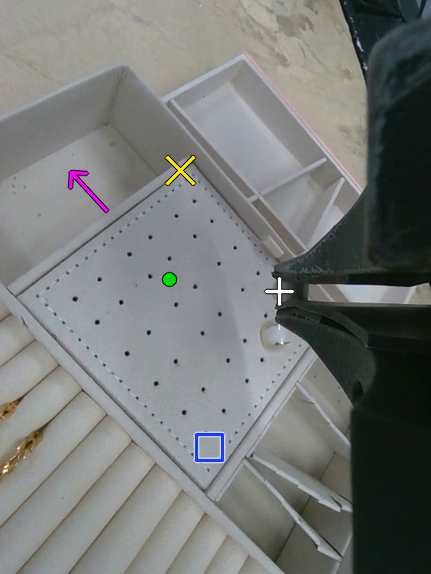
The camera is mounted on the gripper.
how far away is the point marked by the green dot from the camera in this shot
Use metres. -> 0.164
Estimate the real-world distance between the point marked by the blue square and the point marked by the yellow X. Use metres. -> 0.119
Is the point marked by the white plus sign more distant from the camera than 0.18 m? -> no
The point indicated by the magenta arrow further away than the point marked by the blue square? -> yes
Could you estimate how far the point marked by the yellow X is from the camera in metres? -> 0.175
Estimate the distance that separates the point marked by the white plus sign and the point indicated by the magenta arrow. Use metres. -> 0.123
